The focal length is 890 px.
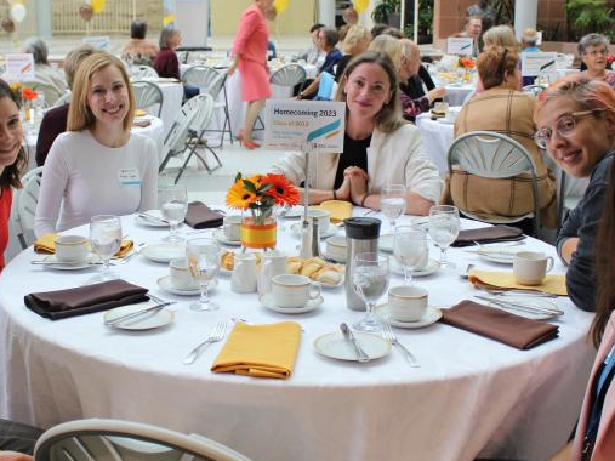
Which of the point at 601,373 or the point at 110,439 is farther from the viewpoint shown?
the point at 601,373

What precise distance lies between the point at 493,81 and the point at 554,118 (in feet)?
8.44

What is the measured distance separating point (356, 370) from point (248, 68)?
294 inches

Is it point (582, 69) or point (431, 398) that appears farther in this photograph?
point (582, 69)

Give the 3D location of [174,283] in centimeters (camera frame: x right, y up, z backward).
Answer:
(-35, -14, -228)

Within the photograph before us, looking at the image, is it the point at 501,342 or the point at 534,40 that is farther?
the point at 534,40

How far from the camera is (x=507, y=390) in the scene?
1853 mm

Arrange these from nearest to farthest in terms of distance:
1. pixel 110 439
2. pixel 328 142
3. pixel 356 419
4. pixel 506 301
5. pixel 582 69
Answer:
1. pixel 110 439
2. pixel 356 419
3. pixel 506 301
4. pixel 328 142
5. pixel 582 69

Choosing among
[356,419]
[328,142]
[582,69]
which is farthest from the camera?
[582,69]

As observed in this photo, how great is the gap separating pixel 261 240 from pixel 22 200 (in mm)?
1504

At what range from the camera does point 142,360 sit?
1811mm

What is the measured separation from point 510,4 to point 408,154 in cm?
1236

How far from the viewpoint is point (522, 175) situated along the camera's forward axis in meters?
4.29

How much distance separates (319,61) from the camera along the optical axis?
11326 mm

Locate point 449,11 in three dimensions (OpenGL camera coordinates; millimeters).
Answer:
(2412, 3731, -15214)

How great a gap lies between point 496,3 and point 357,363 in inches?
552

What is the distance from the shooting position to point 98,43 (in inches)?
357

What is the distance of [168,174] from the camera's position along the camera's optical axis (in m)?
7.98

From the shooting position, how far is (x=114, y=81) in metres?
3.38

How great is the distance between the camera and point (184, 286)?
2.26 meters

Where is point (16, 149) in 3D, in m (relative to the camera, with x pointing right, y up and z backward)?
(-0.94, 0.26, -2.83)

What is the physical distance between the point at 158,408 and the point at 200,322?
311 millimetres

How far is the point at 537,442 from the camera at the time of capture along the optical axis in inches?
78.6
